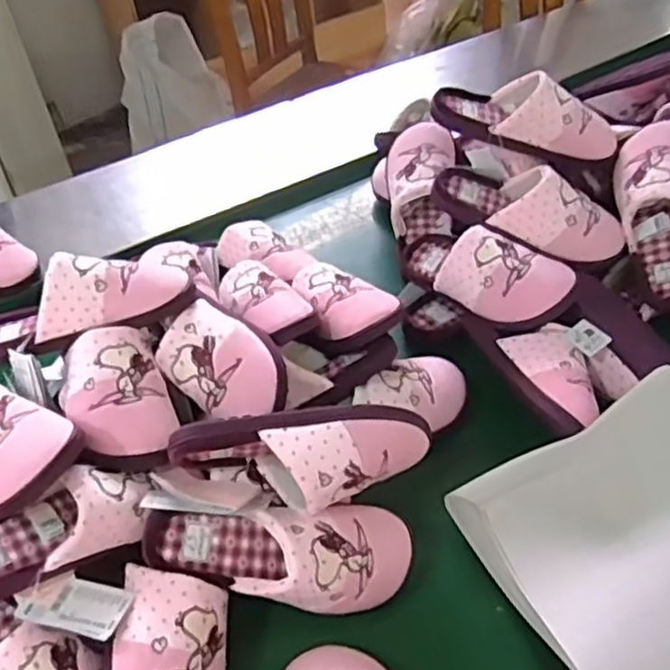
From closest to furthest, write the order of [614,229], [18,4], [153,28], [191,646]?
1. [191,646]
2. [614,229]
3. [153,28]
4. [18,4]

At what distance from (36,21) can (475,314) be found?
228.9 cm

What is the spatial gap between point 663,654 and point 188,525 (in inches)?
16.88

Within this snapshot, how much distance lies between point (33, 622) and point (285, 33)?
72.40 inches

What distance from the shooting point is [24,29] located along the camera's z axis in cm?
245.6

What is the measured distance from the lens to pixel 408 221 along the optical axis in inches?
39.17

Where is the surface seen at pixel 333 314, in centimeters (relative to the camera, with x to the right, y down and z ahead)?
(-0.2, -2.3, 77.7)

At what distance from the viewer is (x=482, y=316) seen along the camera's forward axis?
0.828m

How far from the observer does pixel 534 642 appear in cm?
63.1

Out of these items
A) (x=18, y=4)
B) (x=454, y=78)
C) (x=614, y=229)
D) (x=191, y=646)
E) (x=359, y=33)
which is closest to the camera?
(x=191, y=646)

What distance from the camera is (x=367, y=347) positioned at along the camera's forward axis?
0.771 metres

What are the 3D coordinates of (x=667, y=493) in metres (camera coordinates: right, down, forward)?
(0.308, 0.147, 0.644)

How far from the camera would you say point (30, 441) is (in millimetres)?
603

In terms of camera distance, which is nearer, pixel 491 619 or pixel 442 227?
pixel 491 619

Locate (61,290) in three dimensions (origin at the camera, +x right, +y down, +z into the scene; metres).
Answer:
(-0.274, -0.045, 0.698)

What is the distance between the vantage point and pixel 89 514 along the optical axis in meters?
0.599

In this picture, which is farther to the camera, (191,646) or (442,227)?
(442,227)

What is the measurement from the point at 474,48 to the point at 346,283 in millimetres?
983

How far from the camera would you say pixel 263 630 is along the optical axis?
2.118 feet

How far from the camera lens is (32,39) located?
249.0cm

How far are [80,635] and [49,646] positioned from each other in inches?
1.18

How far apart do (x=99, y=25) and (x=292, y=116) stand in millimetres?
1599

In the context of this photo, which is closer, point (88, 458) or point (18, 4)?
point (88, 458)
